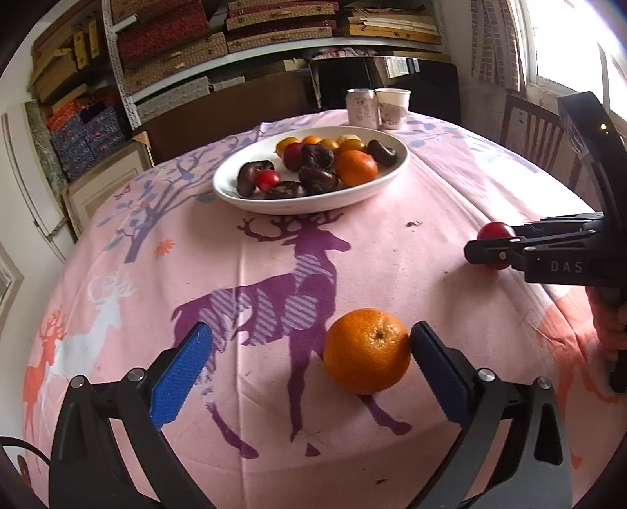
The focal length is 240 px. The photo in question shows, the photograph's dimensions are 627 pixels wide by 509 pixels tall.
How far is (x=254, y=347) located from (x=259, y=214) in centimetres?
15.7

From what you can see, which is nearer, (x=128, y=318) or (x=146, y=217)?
(x=128, y=318)

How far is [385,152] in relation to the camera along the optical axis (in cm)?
26.3

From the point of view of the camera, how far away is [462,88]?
1.04 metres

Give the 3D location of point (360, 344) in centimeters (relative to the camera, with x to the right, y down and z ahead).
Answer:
(2.3, 3.9, 10.3)

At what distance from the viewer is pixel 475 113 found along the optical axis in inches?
42.25

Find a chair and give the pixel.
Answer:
(537, 129)

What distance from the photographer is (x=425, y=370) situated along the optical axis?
89mm

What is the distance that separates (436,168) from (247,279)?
0.928 feet

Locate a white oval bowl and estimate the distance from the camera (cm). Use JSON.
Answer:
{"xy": [376, 184], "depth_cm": 20.8}

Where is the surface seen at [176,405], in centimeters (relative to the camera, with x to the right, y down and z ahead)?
(-5.0, 5.5, 6.7)

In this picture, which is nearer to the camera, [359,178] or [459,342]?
[459,342]

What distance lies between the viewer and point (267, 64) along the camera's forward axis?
3.229 feet

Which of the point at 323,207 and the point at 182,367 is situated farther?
the point at 323,207

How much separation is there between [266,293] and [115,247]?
0.28m

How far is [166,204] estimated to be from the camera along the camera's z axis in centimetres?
33.8

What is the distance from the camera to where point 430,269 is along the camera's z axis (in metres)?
0.17

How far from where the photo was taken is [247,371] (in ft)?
0.46

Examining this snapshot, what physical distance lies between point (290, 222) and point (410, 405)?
196 millimetres
